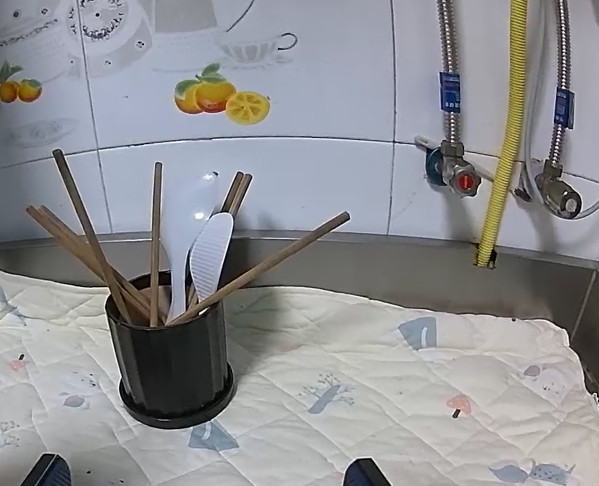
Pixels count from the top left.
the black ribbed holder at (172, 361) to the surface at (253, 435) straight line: 10 cm.
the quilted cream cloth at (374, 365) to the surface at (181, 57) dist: 38 cm.
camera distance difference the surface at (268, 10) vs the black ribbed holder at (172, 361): 8 cm.
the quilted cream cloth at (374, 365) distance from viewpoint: 43 cm.
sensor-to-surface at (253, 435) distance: 34 cm.
